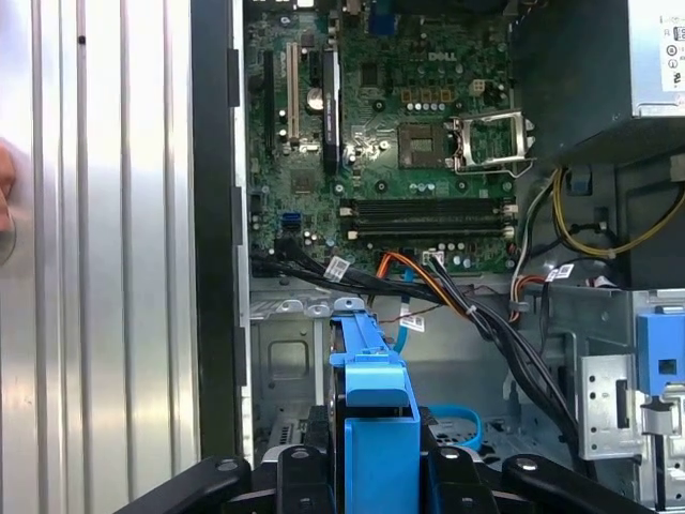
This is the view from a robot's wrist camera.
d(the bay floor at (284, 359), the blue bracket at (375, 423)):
0.291 metres.
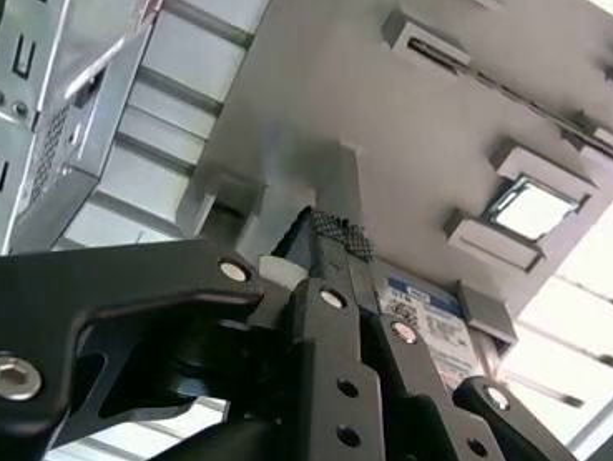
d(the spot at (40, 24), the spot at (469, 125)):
0.241 metres.
